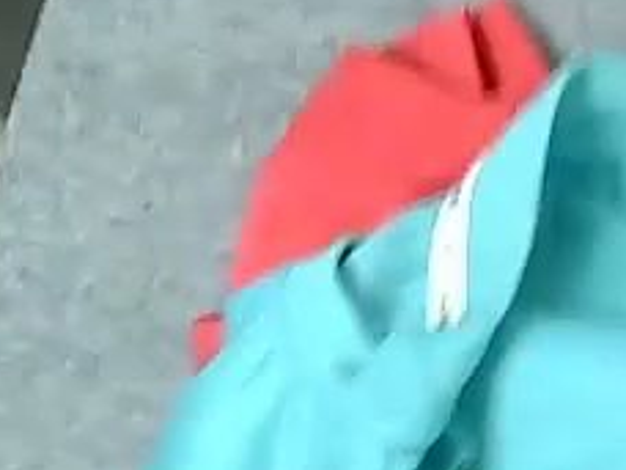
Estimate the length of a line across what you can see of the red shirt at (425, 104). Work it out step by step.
Physical size ~ 10.0 cm
Endpoints: (248, 204), (535, 43)
Size in pixels = sqrt((535 - 248)**2 + (204 - 43)**2) = 329 px
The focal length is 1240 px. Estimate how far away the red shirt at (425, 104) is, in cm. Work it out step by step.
Distance from the camera = focal length * physical size / size in pixels = 1240 * 10.0 / 329 = 37.7 cm
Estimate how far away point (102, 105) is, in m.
0.46
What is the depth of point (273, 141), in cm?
41.8
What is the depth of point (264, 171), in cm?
37.5
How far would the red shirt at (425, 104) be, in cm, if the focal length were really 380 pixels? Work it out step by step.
Distance from the camera = focal length * physical size / size in pixels = 380 * 10.0 / 329 = 11.6 cm
